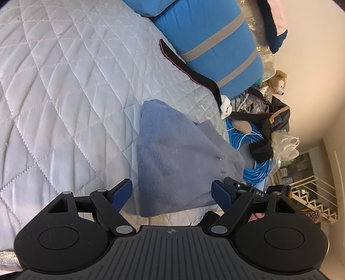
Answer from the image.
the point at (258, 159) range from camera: 78 centimeters
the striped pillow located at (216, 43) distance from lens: 49 centimeters
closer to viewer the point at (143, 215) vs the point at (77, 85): the point at (77, 85)
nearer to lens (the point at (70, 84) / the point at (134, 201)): the point at (70, 84)
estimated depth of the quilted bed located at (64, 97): 13 centimeters
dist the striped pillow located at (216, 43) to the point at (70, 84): 55 centimeters
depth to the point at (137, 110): 24 centimeters
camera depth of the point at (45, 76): 12 centimeters
